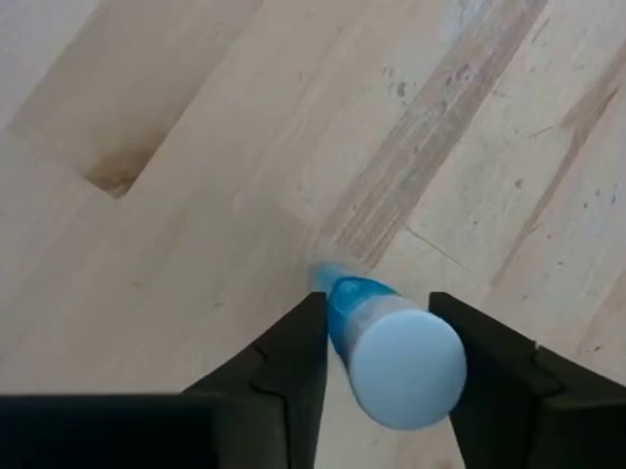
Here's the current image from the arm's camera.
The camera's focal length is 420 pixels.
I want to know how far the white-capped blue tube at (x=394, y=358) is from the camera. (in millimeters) Depth: 75 mm.
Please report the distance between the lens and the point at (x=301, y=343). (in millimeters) 75 mm or so.
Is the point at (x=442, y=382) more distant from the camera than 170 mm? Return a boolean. false
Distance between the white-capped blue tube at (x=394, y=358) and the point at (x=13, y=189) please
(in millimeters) roughly 154 mm
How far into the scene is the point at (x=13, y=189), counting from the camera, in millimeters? It's 158 mm away.
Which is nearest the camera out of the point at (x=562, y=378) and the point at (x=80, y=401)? Looks like the point at (x=80, y=401).
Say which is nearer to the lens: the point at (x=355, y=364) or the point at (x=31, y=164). The point at (x=355, y=364) is nearer the lens.
